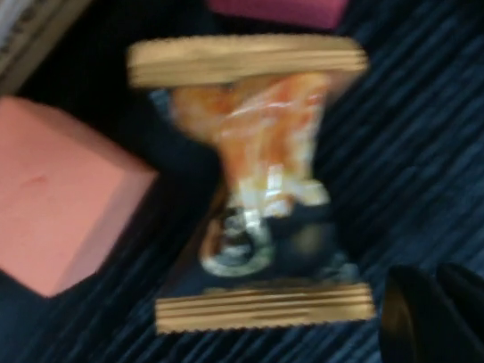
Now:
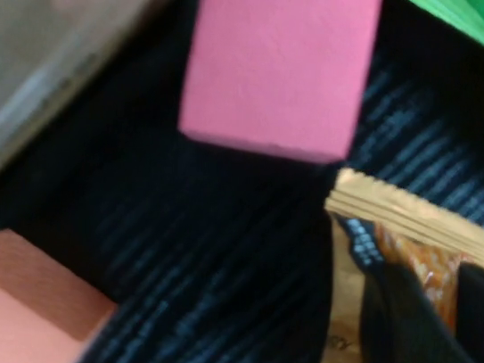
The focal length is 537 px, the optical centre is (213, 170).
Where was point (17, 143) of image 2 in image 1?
[62, 36]
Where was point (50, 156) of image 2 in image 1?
[92, 52]
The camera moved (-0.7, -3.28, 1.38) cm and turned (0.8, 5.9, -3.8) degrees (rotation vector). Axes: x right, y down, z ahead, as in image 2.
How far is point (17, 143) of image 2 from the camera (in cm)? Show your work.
Same point in image 1: (62, 36)
Lens distortion: small
With the camera's turn undone = (62, 36) rotated by (-0.8, -5.9, 3.8) degrees = (10, 28)
Parallax in y = 28 - 143 = -115 px
Pixels from centre = 28 - 170 = -142 px
Depth = (focal length · move down - pixels from centre · move ahead) / parallax = (537 · (-3.28) - (-142) · 1.38) / (-115) = (-1761.36 - (-195.96)) / (-115) = -1565.4 / (-115) = 13.6 cm
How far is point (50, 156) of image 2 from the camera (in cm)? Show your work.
Same point in image 1: (92, 52)
Lens distortion: small
With the camera's turn undone = (92, 52) rotated by (-0.8, -5.9, 3.8) degrees = (41, 47)
Parallax in y = 47 - 156 = -109 px
Pixels from centre = 47 - 170 = -123 px
Depth = (focal length · move down - pixels from centre · move ahead) / parallax = (537 · (-3.28) - (-123) · 1.38) / (-109) = (-1761.36 - (-169.74)) / (-109) = -1591.62 / (-109) = 14.6 cm
